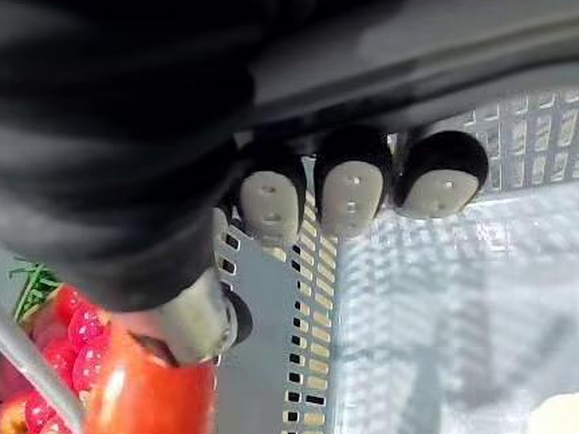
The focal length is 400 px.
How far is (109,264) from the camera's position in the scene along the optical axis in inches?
2.46

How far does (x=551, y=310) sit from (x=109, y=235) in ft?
1.013

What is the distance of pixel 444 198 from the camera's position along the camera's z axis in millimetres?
93

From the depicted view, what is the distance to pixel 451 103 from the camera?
75 mm

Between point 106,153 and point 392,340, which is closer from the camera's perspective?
point 106,153

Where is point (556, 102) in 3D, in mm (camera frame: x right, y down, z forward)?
(161, -68, 259)

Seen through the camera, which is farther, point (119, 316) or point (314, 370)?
point (314, 370)

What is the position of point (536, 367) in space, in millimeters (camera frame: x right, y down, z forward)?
(164, 100, 267)

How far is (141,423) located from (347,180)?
0.076 meters

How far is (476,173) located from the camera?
0.087 meters

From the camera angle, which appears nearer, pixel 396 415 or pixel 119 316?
pixel 119 316

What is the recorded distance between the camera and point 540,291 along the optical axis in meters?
0.289

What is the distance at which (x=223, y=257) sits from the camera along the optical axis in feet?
0.743

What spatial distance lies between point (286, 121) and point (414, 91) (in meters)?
0.023

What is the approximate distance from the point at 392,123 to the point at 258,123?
2.6 centimetres

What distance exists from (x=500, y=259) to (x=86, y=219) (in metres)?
0.315

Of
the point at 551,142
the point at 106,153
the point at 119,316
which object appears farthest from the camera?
the point at 551,142

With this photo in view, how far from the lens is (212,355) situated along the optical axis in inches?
3.93

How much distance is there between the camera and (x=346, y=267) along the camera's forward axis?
354 millimetres

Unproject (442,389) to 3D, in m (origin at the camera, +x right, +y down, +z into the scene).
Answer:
(0.109, 0.122, 0.282)

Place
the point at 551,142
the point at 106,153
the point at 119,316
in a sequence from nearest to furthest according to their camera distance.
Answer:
the point at 106,153
the point at 119,316
the point at 551,142

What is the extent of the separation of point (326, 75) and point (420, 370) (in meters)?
0.279

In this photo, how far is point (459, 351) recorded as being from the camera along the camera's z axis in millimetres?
291
